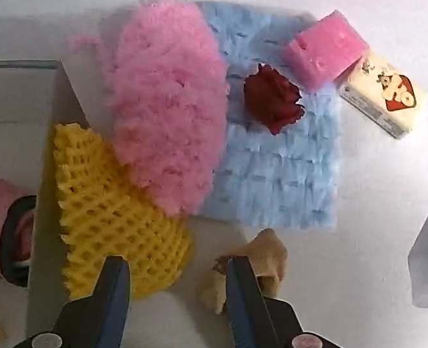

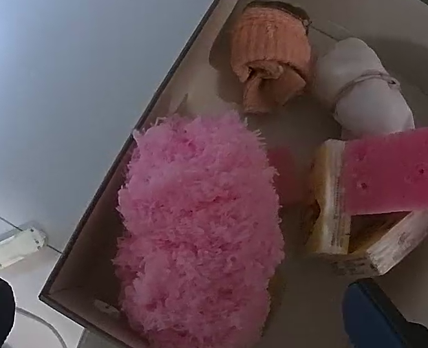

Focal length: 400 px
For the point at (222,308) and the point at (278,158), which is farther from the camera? point at (278,158)
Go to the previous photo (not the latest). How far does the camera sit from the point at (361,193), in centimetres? 31.7
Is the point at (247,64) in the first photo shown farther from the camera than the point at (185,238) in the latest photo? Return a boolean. true
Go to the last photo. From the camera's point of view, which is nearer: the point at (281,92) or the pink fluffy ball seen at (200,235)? pink fluffy ball seen at (200,235)
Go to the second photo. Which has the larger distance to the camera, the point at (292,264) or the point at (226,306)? point at (292,264)
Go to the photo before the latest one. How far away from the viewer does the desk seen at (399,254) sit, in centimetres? 30.7
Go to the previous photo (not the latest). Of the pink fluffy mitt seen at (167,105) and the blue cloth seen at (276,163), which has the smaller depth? pink fluffy mitt
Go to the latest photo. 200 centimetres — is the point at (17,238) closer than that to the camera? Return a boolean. true
